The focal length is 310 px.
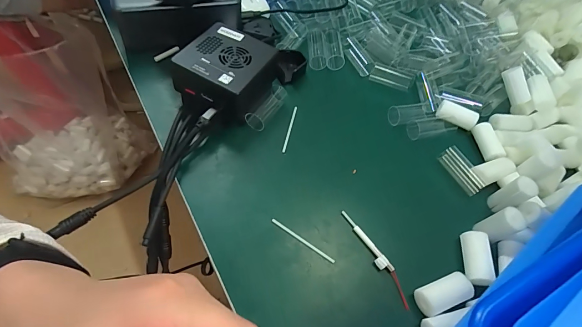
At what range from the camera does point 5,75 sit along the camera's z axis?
2.463 feet

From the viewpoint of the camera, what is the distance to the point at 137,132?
3.434 ft

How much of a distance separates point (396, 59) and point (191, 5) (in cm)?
24.4

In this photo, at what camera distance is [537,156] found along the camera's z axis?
0.297 metres

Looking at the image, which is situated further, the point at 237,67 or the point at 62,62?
the point at 62,62

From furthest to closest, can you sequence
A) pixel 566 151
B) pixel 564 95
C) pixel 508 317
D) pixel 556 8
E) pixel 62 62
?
pixel 62 62, pixel 556 8, pixel 564 95, pixel 566 151, pixel 508 317

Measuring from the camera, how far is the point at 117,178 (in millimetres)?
955

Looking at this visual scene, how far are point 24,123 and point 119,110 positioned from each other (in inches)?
10.84

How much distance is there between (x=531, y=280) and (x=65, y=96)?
3.298 feet

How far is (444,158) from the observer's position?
32.3 cm

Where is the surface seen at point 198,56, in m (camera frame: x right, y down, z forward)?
(-0.084, -0.097, 0.285)

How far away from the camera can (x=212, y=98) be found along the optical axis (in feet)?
0.953

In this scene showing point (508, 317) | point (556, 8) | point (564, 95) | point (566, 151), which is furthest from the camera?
point (556, 8)

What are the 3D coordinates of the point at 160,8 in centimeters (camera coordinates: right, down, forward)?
(-13.3, -15.7, 31.7)

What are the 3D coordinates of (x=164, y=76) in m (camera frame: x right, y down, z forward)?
(-0.135, -0.093, 0.334)

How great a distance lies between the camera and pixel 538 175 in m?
0.302

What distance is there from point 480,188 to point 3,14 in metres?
0.952

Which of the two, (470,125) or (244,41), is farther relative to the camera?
(470,125)

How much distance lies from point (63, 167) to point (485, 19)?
1.025 meters

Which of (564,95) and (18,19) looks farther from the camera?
(18,19)

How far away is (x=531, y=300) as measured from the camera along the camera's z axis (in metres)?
0.189

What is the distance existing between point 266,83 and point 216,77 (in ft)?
0.179

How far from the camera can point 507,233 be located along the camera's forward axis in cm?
25.8
